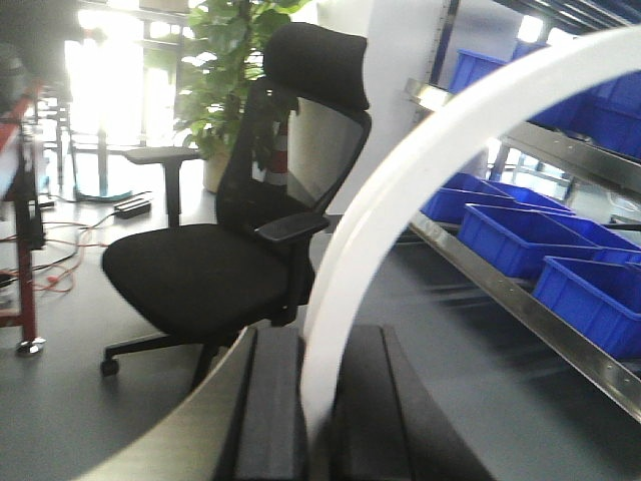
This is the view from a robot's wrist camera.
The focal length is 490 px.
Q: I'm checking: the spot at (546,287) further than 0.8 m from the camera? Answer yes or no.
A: yes
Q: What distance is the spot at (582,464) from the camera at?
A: ~1.51 m
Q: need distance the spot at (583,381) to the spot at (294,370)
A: ~2.17 m
